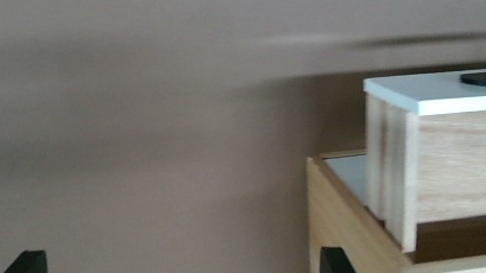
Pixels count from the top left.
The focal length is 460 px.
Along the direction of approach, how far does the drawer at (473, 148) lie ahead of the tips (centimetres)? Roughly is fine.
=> 19 centimetres from the fingertips.
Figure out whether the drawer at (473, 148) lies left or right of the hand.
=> I'd say right.
